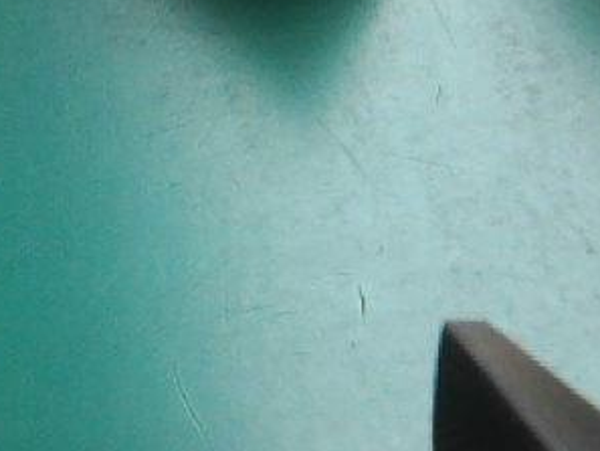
pixel (257, 211) distance from viewpoint = 28cm
pixel (154, 235) distance from viewpoint = 28cm
pixel (398, 358) distance from viewpoint = 27cm
pixel (554, 124) distance from viewpoint = 29cm
pixel (314, 189) distance from viewpoint = 29cm
pixel (536, 71) distance from viewpoint = 30cm
camera depth of pixel (49, 122) = 30cm
